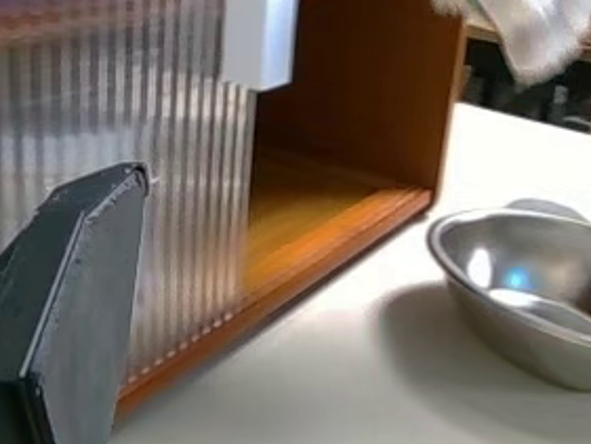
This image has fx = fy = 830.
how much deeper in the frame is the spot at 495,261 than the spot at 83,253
39.3 centimeters
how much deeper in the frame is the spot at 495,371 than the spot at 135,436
6.6 centimeters
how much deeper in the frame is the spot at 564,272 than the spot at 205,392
9.4 centimeters
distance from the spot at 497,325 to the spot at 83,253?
34.7 centimeters
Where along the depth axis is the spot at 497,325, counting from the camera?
40.6 centimeters
